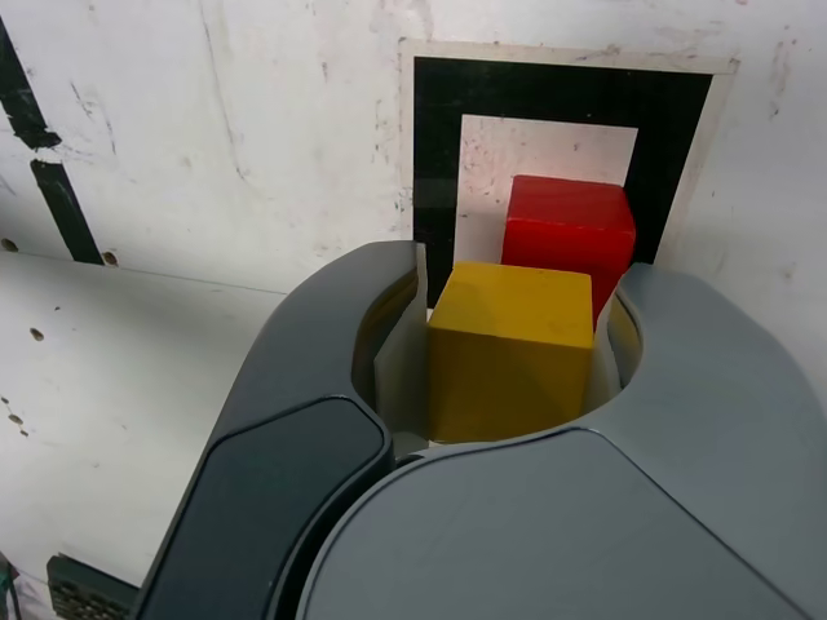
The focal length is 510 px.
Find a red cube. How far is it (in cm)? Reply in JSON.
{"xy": [564, 225], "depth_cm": 15.4}
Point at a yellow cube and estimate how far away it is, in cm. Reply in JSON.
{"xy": [500, 377], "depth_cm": 11.5}
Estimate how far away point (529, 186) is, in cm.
18.0
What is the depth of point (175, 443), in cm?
34.8
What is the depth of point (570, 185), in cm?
18.1
